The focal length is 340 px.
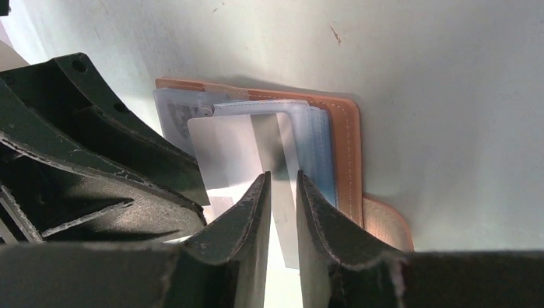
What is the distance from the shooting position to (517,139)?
8.5cm

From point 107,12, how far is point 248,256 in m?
0.249

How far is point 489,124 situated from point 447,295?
0.076 meters

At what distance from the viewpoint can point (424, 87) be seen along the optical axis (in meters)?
0.098

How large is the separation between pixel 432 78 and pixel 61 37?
395 mm

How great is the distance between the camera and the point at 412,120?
0.346 feet

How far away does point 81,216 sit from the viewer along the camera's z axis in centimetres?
16.5

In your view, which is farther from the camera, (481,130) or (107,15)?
(107,15)

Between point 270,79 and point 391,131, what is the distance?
0.059 metres

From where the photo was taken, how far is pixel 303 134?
0.451 ft

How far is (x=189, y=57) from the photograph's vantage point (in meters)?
0.190

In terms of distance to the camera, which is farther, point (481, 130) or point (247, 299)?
point (481, 130)

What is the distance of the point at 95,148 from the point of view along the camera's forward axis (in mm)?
188

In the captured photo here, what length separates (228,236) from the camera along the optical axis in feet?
0.268

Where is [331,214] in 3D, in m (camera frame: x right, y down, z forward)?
(0.017, 0.017, 0.097)

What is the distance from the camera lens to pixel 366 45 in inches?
4.19

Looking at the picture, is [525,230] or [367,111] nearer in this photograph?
[525,230]

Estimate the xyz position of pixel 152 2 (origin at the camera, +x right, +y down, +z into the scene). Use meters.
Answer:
(-0.069, -0.088, 0.195)

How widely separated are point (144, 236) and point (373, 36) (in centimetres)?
13.7

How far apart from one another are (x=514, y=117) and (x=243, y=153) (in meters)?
0.109

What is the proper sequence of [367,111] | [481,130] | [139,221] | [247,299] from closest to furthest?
[247,299]
[481,130]
[367,111]
[139,221]

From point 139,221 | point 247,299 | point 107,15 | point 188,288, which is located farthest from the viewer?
point 107,15

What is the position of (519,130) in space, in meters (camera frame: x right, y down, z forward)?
(0.065, -0.006, 0.084)
